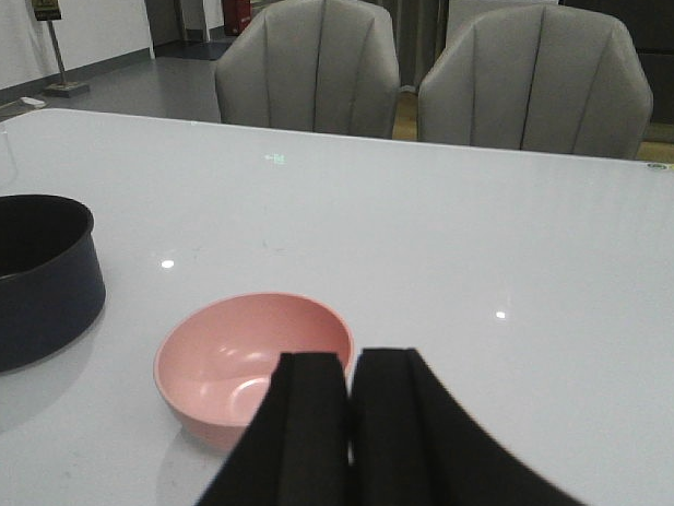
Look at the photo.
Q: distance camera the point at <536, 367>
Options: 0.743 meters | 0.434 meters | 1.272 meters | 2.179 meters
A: 0.434 meters
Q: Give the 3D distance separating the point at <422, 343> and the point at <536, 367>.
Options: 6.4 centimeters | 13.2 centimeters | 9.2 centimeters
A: 9.2 centimeters
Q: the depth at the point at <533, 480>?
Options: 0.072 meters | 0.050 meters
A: 0.072 meters
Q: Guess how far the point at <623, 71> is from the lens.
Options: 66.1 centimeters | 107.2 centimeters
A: 107.2 centimeters
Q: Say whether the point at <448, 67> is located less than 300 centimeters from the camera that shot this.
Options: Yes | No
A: Yes
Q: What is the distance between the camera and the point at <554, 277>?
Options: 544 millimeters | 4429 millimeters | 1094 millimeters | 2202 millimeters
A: 544 millimeters
